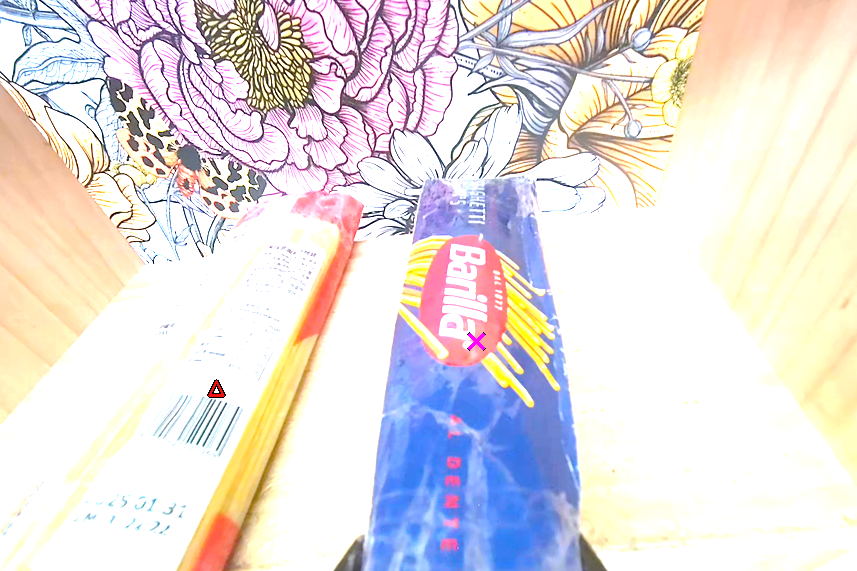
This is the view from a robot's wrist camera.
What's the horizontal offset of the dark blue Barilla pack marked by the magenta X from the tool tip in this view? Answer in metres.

right by 0.004 m

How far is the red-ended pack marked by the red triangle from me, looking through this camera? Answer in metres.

0.150 m

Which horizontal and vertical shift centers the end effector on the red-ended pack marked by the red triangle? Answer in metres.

left by 0.097 m and up by 0.003 m

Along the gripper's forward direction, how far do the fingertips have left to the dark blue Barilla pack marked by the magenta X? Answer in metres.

0.037 m

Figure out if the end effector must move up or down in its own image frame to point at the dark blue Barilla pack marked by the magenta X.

up

